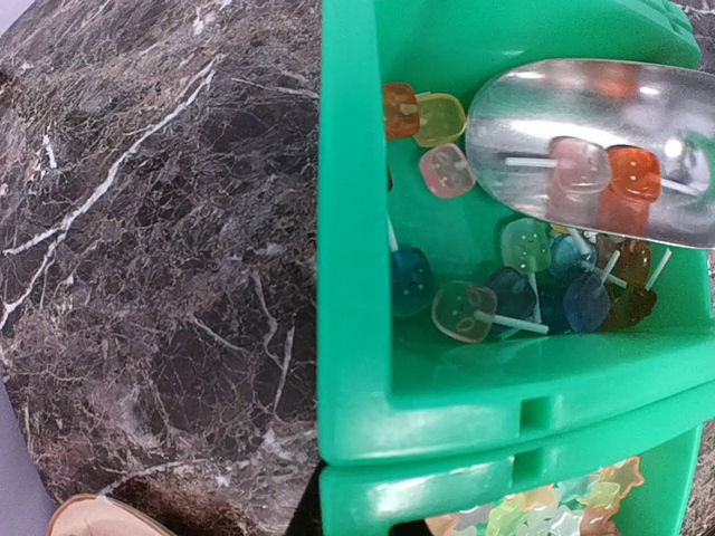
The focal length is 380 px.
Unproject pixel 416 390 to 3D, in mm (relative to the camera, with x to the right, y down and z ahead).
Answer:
(11, 19, 59)

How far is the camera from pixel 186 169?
20.2cm

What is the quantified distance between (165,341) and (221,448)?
0.067 meters

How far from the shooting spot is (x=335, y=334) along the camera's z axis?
56mm

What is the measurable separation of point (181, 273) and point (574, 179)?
0.633 feet

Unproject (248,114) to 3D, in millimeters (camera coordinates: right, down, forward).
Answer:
(-56, -87, 199)

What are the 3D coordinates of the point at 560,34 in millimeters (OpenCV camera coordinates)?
(71, -79, 99)

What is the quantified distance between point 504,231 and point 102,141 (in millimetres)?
251

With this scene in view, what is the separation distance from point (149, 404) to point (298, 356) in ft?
0.331

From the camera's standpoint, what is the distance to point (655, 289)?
0.437 feet

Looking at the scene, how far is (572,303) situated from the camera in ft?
0.431

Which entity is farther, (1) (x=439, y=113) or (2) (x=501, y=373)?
(1) (x=439, y=113)

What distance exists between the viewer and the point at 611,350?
3.10 inches

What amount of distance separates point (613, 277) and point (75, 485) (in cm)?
35.9

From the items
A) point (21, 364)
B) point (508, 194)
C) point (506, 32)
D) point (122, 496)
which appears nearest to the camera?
point (506, 32)

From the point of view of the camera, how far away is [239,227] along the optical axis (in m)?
0.194

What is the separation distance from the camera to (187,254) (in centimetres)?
19.8

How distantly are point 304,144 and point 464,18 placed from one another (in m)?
0.112

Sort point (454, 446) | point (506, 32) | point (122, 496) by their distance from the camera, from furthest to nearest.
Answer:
point (122, 496) > point (506, 32) > point (454, 446)

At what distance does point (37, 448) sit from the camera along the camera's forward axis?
0.211m

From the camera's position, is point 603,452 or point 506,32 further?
point 506,32

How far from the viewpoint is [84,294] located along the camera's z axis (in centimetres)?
20.8

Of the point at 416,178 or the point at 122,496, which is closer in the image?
the point at 416,178
